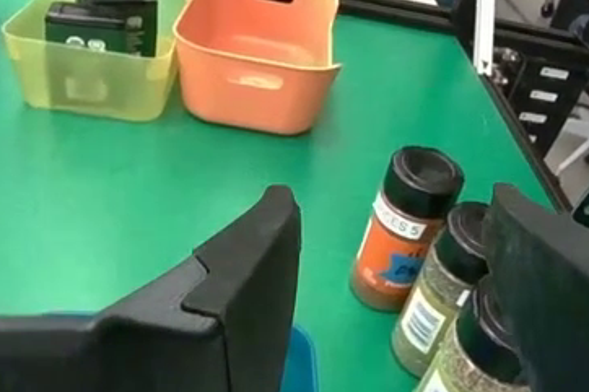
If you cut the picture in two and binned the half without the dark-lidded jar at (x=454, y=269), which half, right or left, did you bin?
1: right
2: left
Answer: 2: left
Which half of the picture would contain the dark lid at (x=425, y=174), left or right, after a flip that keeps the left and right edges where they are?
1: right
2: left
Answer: 1: right
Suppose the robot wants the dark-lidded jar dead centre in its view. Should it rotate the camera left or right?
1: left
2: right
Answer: 2: right
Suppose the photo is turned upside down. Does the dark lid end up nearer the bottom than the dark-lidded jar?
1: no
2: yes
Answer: 2: yes
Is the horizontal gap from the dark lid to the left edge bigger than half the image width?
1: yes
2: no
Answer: 1: yes
